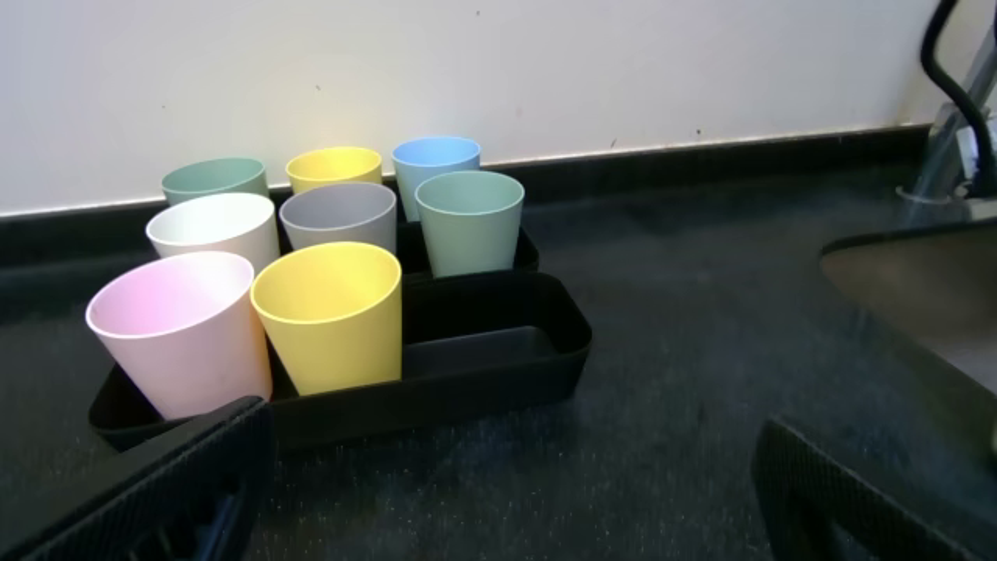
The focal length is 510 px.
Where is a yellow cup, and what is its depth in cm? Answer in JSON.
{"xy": [327, 290], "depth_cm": 28.5}
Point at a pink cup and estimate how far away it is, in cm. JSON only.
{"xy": [195, 357], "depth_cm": 23.1}
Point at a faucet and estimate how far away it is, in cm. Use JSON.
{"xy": [940, 178], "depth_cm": 50.1}
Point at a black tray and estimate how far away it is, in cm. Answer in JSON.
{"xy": [496, 332], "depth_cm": 34.8}
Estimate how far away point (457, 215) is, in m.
0.32
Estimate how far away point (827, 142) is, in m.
0.57
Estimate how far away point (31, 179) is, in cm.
41.0
